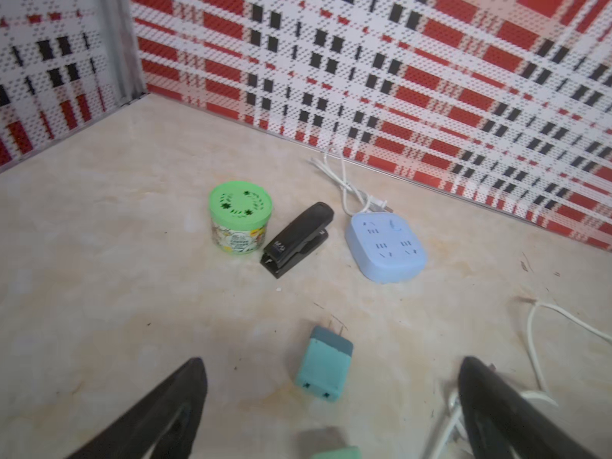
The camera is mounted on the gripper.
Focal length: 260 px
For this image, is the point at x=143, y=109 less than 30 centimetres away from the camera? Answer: No
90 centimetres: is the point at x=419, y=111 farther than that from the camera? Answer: No
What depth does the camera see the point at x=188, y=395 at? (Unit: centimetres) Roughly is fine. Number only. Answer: 9
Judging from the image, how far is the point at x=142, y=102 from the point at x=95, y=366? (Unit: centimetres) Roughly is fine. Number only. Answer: 43
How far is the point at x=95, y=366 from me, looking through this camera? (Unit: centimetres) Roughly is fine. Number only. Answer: 22
